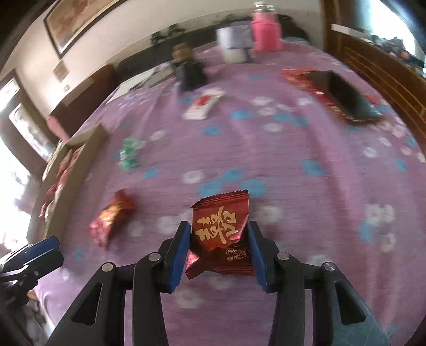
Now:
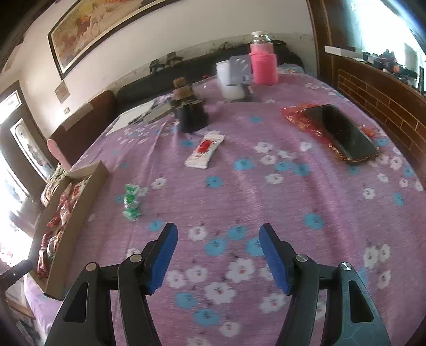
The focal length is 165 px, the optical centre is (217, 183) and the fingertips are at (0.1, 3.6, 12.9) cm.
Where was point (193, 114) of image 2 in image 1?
[193, 74]
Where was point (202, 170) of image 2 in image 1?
[200, 121]
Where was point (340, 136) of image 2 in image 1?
[342, 98]
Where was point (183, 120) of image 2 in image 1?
[183, 80]
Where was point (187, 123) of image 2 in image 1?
[187, 82]
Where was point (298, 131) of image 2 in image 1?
[298, 89]
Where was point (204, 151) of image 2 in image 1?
[202, 104]
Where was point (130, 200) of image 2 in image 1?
[128, 152]
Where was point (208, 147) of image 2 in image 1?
[207, 101]
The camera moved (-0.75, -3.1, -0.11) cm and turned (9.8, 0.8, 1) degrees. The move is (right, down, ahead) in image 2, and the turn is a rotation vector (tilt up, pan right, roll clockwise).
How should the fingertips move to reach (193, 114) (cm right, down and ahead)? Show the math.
Same point in image 1: (193, 74)
Lens distortion: too large to triangulate
Depth ≈ 29.7 cm
Right of the camera ≈ -4.6 cm
Down from the camera ≈ -13.3 cm
From the fingertips = (right, down, depth) − fingertips = (-4.6, -13.3, 29.7) − (0.1, 3.6, 12.9) = (-4.7, -16.9, 16.8) cm
If I closed now, would that point be between the fingertips? no
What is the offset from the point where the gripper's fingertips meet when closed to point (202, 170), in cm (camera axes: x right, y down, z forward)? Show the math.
Same point in image 1: (200, 121)
Lens distortion: too large to triangulate
Depth ≈ 23.7 cm
Right of the camera = (x − centre x) × depth ÷ focal length = (202 − 217) × 23.7 ÷ 165 = -2.2 cm
Down from the camera = (y − centre y) × depth ÷ focal length = (170 − 183) × 23.7 ÷ 165 = -1.9 cm
From the fingertips = (right, down, depth) − fingertips = (-2.2, -1.9, 23.7) − (0.1, 3.6, 12.9) = (-2.3, -5.5, 10.8) cm
If I closed now, would that point be between the fingertips? no
